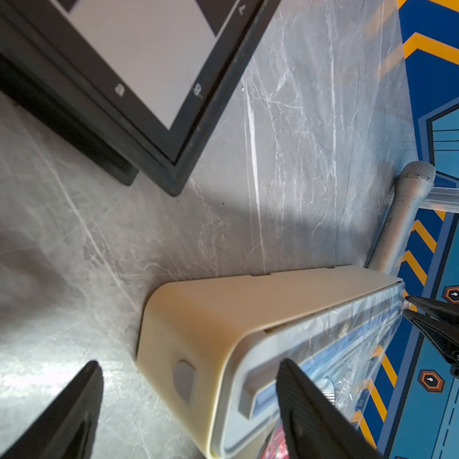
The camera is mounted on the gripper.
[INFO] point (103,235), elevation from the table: 0 inches
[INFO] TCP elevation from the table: 2 inches
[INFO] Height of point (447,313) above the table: 4 inches
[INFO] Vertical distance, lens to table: 4 inches
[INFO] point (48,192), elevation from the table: 0 inches
